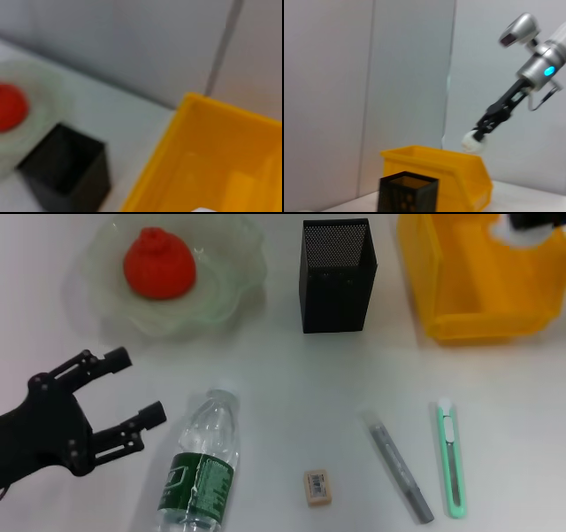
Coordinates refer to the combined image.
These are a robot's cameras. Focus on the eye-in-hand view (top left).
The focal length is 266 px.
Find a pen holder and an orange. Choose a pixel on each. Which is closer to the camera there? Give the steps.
Pen holder: at (66, 172), depth ≈ 38.6 cm
Orange: at (11, 108), depth ≈ 42.6 cm
Compare the depths: 38.6 < 42.6
Answer: pen holder
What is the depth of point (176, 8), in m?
0.38
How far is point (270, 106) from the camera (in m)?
0.41
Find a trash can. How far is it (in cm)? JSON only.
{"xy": [220, 163], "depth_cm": 41.2}
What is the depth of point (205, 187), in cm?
38.5
